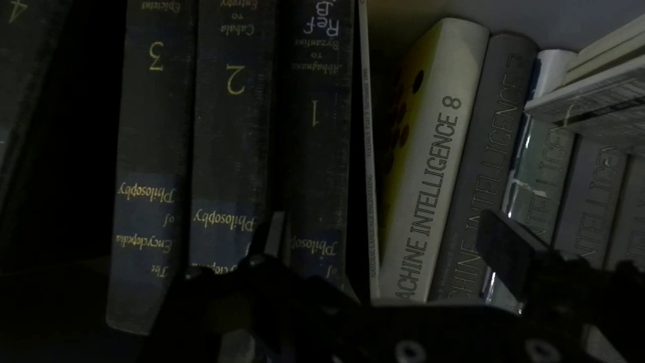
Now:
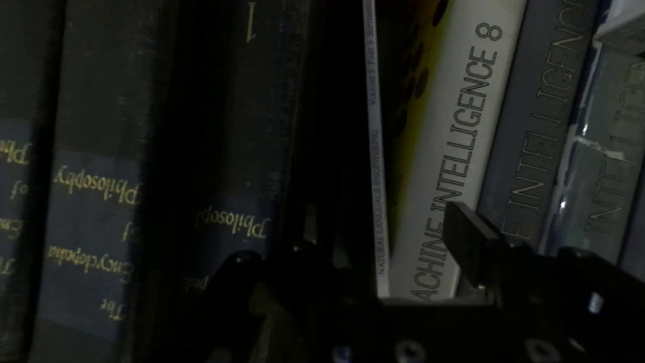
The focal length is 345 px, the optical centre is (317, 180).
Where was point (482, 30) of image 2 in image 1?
[447, 101]
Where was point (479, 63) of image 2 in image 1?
[445, 125]
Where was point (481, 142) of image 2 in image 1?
[447, 182]
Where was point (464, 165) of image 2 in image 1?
[434, 198]
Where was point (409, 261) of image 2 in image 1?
[394, 270]
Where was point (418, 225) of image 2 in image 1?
[401, 242]
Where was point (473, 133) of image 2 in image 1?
[441, 175]
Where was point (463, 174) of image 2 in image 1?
[434, 205]
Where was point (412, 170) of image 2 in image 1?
[397, 201]
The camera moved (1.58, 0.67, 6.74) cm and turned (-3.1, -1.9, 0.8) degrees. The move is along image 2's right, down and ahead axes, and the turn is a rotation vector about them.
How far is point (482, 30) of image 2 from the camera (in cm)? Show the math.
Match in image 1: (447, 101)
Lens distortion: small
With the camera's turn undone = (447, 101) rotated by (3.1, 1.9, -0.8) degrees = (461, 78)
Disparity in y = 78 - 30 = 48 px
Pixels from centre = 78 - 180 = -102 px
Depth = (focal length * move down - pixels from centre * move ahead) / disparity = (345 * 0.67 - (-102) * 6.74) / 48 = (231.15 - (-687.48)) / 48 = 918.63 / 48 = 19.1 cm
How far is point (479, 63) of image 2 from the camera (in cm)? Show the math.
Match in image 1: (445, 125)
Lens distortion: small
With the camera's turn undone = (445, 125) rotated by (3.1, 1.9, -0.8) degrees = (459, 103)
Disparity in y = 103 - 63 = 40 px
Pixels from centre = 103 - 180 = -77 px
Depth = (focal length * move down - pixels from centre * move ahead) / disparity = (345 * 0.67 - (-77) * 6.74) / 40 = (231.15 - (-518.98)) / 40 = 750.13 / 40 = 18.8 cm
